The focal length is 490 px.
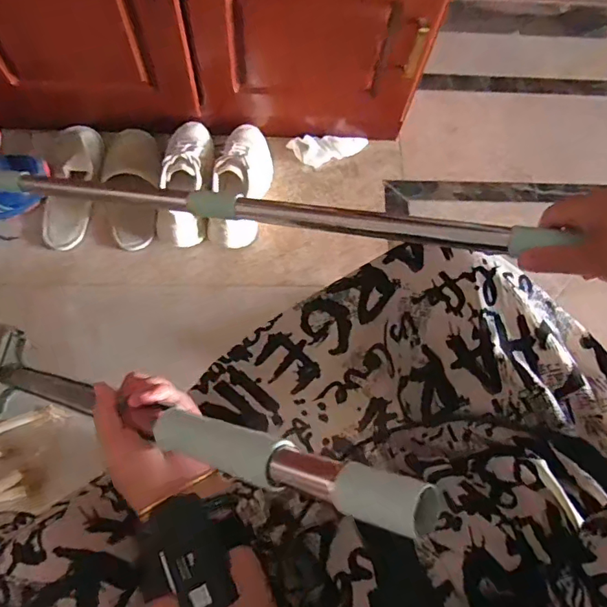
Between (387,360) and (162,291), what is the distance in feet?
1.946

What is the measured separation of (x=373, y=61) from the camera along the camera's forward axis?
34.89 inches

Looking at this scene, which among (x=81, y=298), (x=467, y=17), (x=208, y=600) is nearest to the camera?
(x=208, y=600)

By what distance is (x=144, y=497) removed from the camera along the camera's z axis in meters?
0.346

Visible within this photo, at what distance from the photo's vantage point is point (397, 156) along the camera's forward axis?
114.1 centimetres

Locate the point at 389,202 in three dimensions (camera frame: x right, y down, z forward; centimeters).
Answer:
(19.3, -22.5, 109.2)

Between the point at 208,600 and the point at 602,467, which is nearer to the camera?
the point at 208,600

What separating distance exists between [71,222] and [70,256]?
0.254ft

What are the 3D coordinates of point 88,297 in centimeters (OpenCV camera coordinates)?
(-41.7, -1.1, 94.9)

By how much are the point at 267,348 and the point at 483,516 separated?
30.5 cm

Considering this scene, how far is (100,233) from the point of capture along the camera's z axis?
0.991m

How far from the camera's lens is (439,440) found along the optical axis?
45.0 centimetres

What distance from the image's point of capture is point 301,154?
111.7 centimetres

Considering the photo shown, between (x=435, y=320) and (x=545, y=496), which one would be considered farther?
(x=435, y=320)

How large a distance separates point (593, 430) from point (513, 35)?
4.377 ft

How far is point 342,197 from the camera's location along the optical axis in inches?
41.26

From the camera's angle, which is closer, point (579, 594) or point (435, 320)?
point (579, 594)

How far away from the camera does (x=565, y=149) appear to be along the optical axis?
1213 mm

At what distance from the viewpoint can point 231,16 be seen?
809 millimetres

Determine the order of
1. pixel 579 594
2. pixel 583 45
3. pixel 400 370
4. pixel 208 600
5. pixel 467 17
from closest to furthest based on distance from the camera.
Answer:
pixel 579 594, pixel 208 600, pixel 400 370, pixel 583 45, pixel 467 17

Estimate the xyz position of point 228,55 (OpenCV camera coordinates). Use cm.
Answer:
(-13.4, -44.5, 87.7)

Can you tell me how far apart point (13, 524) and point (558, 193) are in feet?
4.037

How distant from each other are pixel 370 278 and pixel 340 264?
20.38 inches
